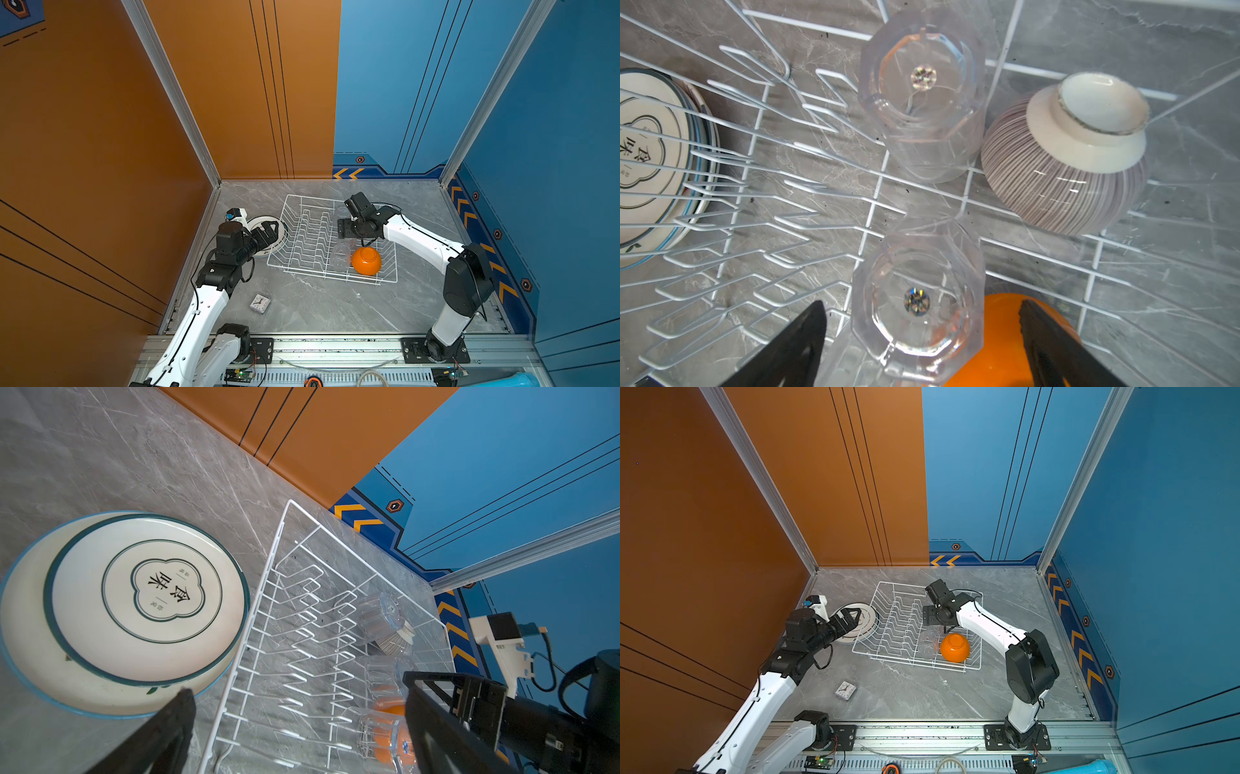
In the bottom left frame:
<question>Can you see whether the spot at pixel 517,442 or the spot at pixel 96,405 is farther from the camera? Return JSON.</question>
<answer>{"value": "spot at pixel 517,442"}</answer>
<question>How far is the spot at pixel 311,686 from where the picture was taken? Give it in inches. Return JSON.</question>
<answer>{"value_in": 14.1}</answer>
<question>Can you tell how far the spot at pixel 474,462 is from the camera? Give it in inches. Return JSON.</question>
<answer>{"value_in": 19.6}</answer>
